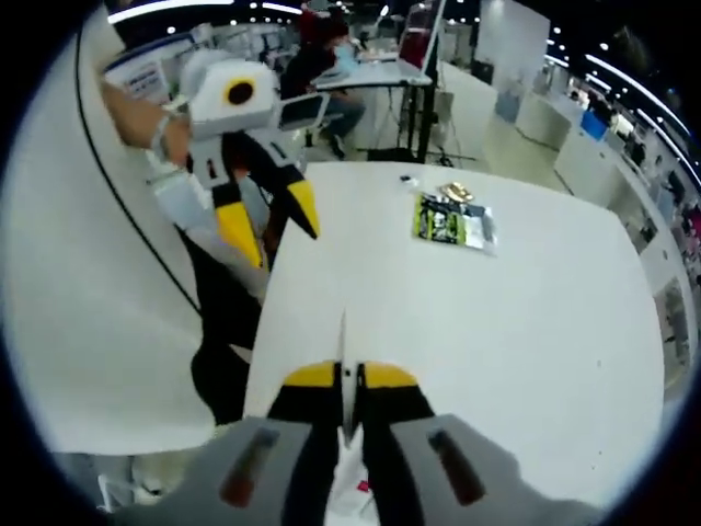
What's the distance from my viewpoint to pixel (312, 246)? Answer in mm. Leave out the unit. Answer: 362
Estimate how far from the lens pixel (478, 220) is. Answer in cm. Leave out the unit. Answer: 38.0
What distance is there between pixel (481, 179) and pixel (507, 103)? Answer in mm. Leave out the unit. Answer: 3835
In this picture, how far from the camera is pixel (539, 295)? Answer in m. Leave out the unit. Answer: 0.291
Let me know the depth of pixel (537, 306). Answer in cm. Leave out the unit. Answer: 28.1
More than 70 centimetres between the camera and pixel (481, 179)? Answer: No.
